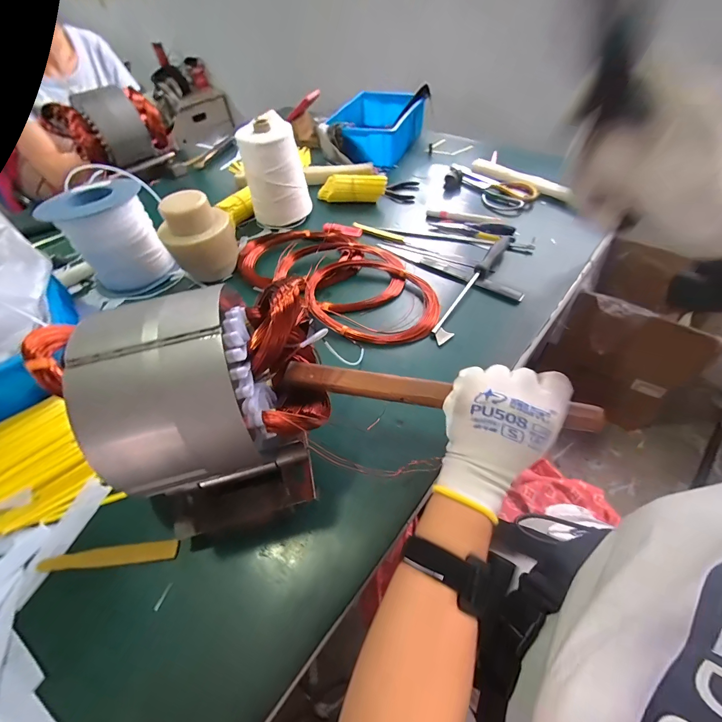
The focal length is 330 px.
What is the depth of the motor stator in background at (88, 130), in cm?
82.9
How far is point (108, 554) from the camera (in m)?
0.31
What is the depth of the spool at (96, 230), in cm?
56.0
